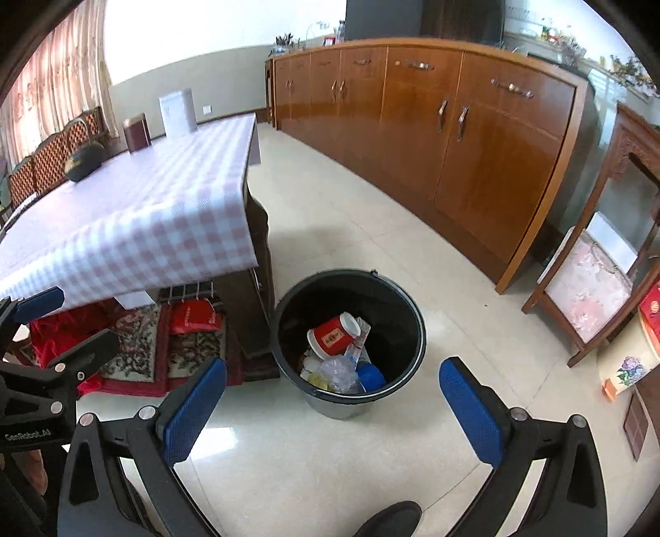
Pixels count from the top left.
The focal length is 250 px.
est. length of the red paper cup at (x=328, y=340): 96 mm.
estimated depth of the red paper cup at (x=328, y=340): 447 mm.
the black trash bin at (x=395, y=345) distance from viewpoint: 470 mm.
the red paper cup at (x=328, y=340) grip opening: 64 mm.
